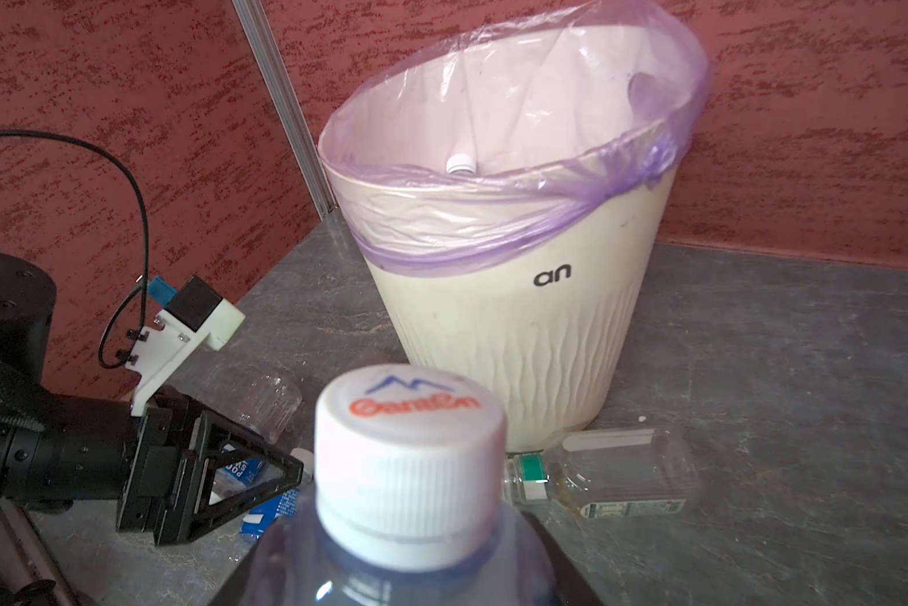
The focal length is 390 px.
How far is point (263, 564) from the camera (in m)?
0.076
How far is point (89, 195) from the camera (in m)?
0.568
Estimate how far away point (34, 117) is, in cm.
50.5
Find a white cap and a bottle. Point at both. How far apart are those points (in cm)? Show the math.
White cap: pixel (424, 415), depth ~ 7.2 cm
Bottle: pixel (624, 472), depth ~ 35.4 cm
Difference across the image ~ 23.4 cm
Depth difference = 35.4 - 7.2 = 28.2 cm
Total distance = sqrt(difference across the image**2 + depth difference**2) = sqrt(23.4**2 + 28.2**2) = 36.6 cm
